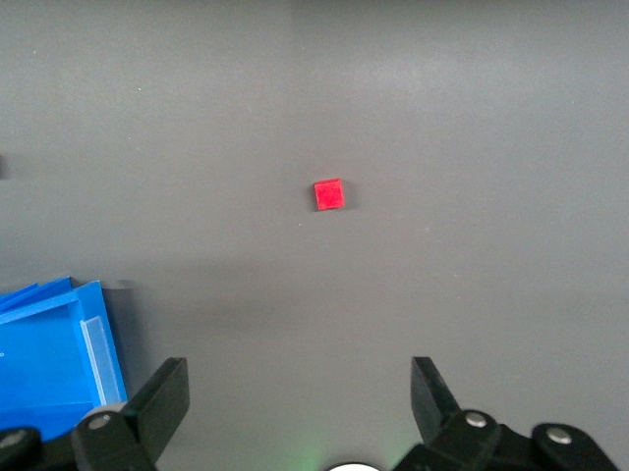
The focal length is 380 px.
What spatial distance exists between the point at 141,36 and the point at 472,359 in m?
0.690

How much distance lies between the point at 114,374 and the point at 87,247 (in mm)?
200

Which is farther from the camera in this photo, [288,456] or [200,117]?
[288,456]

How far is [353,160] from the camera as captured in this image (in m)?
0.546

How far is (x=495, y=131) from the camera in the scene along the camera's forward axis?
533 millimetres

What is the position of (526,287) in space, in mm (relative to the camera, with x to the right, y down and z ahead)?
(325, 79, 587)

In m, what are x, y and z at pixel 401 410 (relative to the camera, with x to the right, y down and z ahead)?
(0.143, 0.295, 0.641)

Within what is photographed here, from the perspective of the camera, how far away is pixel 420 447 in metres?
0.084

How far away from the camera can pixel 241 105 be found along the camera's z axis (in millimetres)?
530

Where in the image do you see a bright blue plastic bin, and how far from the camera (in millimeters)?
(55,343), 605 millimeters

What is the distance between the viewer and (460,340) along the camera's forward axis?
0.609 metres

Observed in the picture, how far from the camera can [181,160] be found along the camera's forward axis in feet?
1.802

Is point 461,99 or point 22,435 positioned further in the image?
point 461,99

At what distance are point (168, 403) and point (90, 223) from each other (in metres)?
0.535

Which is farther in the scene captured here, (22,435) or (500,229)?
(500,229)

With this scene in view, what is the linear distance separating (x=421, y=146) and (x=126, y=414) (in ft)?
1.663

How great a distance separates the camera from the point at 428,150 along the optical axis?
54.1 centimetres

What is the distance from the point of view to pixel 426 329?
60.5 cm
